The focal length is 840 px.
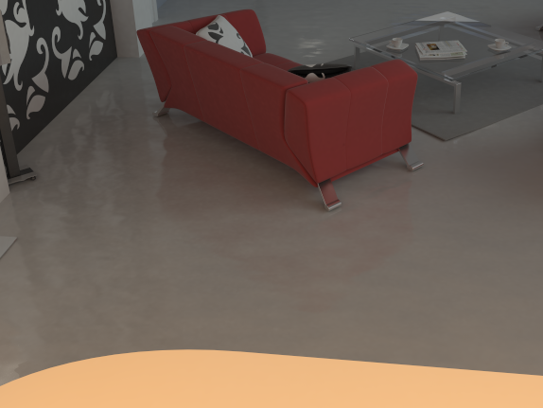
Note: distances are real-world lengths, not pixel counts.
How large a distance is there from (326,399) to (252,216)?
381 cm

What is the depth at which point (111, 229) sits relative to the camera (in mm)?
4832

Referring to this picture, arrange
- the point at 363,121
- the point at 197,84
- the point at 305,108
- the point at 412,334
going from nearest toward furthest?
the point at 412,334 < the point at 305,108 < the point at 363,121 < the point at 197,84

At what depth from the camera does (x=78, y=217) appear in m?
4.97

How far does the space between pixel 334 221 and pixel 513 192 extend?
1.11 meters

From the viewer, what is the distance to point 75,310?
4.19 meters

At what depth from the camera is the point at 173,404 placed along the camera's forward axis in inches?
43.0

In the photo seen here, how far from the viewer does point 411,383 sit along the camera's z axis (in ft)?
3.59

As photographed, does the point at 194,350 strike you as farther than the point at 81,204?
No

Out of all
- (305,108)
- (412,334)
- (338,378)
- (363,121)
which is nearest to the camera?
(338,378)

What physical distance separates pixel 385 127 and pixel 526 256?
1216 mm

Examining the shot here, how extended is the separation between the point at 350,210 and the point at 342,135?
437 mm

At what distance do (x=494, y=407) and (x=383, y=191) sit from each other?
4028 millimetres

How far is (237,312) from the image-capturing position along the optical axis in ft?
13.5

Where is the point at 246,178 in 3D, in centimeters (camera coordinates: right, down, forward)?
(-16, -16, 528)

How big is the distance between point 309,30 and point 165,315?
4.30m

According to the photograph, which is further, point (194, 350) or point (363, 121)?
point (363, 121)

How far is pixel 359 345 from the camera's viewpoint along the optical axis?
12.6 feet

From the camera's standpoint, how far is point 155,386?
3.71 ft

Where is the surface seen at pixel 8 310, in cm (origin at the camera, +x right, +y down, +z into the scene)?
(-128, 51, 422)

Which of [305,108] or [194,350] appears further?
[305,108]

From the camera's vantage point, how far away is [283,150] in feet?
16.4

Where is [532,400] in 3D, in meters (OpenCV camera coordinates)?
(0.33, 0.25, 1.06)
